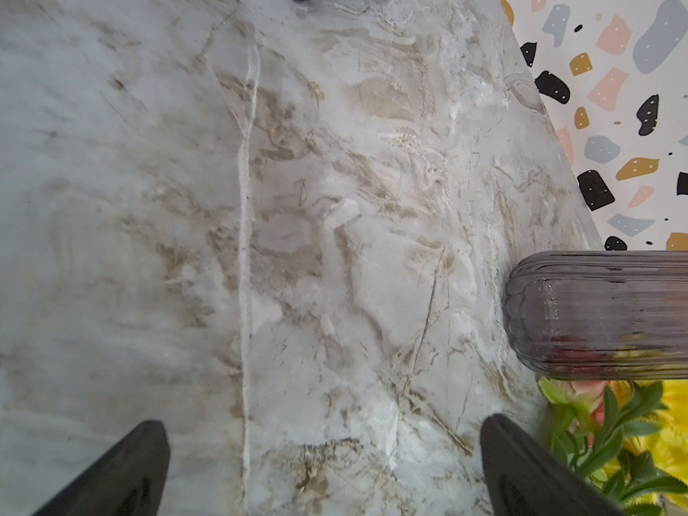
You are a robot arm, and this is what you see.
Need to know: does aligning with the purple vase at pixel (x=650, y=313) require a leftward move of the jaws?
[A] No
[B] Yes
A
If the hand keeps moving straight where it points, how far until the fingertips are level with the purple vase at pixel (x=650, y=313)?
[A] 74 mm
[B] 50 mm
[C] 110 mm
C
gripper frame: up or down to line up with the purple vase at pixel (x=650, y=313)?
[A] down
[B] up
A
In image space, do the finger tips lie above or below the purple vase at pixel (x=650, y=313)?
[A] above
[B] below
B
